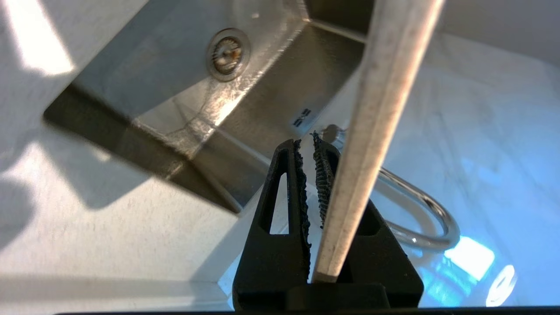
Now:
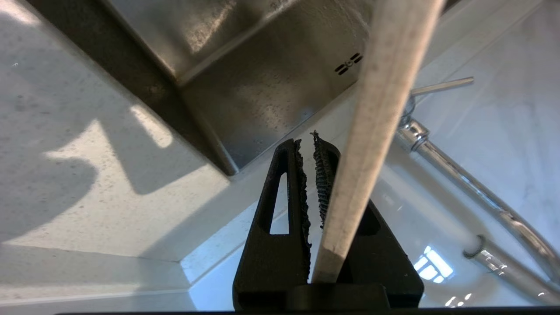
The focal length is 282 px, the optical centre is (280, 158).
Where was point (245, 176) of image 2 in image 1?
[248, 211]
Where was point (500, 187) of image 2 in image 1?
[427, 177]
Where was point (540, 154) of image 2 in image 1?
[450, 147]
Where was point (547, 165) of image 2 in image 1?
[456, 154]
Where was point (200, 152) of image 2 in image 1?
[211, 201]
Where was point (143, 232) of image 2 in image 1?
[189, 262]
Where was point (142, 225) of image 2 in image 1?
[188, 257]
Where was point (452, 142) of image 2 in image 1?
[389, 152]
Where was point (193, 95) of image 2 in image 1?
[201, 162]
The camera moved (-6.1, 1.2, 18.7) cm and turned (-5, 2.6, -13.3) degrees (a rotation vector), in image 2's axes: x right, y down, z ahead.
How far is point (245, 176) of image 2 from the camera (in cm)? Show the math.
In image 1: (248, 211)
Lens distortion: small
Without the rotation = (248, 211) rotated by (5, -2.6, 13.3) degrees = (227, 176)
Shift in x = 227 - 245 = -18 px
Pixels from centre = 227 - 280 = -53 px
Depth = (focal length * move right - pixels from centre * move ahead) / shift = (282 * (-6.1) - (-53) * 18.7) / (-18) = (-1720.2 - (-991.1)) / (-18) = -729.1 / (-18) = 40.5 cm
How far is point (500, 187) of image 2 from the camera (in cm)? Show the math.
In image 1: (427, 177)
Lens distortion: small
Without the rotation = (427, 177) rotated by (5, -2.6, 13.3) degrees = (405, 183)
Shift in x = 405 - 500 = -95 px
Pixels from centre = 405 - 280 = 125 px
Depth = (focal length * move right - pixels from centre * move ahead) / shift = (282 * (-6.1) - 125 * 18.7) / (-95) = (-1720.2 - 2337.5) / (-95) = -4057.7 / (-95) = 42.7 cm
